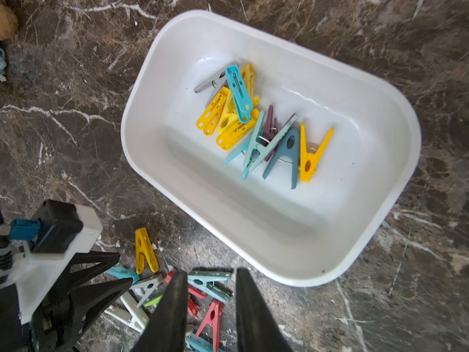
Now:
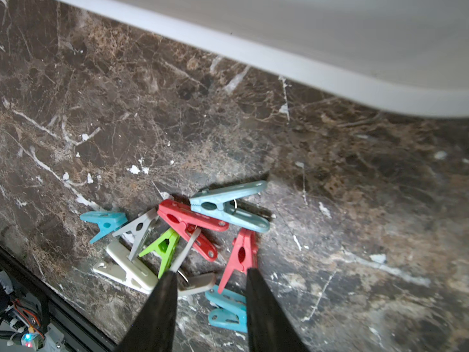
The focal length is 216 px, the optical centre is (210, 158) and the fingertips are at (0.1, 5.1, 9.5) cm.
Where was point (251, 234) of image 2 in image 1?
[219, 303]
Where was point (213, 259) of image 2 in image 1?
[194, 315]
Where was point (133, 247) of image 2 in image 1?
[142, 299]
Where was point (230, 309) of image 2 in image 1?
[200, 350]
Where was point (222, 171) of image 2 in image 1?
[208, 261]
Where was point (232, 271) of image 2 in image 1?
[205, 325]
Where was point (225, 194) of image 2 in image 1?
[208, 277]
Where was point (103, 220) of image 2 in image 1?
[122, 275]
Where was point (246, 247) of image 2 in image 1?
[215, 311]
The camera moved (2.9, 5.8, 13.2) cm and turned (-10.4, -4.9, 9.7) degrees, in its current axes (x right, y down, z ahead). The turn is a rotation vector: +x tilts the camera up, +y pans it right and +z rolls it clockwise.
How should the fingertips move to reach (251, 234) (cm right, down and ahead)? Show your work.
In image 1: (219, 303)
Lens distortion: small, but non-square pixels can throw off triangulation
Depth by eye ≈ 14.2 cm
Right of the camera ≈ 2.7 cm
Down from the camera ≈ 4.7 cm
From the fingertips = (right, down, depth) - fingertips = (2.7, 4.7, 14.2) - (0.1, 5.1, 9.5) = (2.6, -0.4, 4.7) cm
Is that point where the fingertips would close? no
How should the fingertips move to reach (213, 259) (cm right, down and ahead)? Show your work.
In image 1: (194, 315)
Lens distortion: small, but non-square pixels can throw off triangulation
Depth by eye ≈ 15.9 cm
Right of the camera ≈ 0.2 cm
Down from the camera ≈ 6.9 cm
From the fingertips = (right, down, depth) - fingertips = (0.2, 6.9, 15.9) - (0.1, 5.1, 9.5) = (0.1, 1.8, 6.4) cm
Is that point where the fingertips would close? no
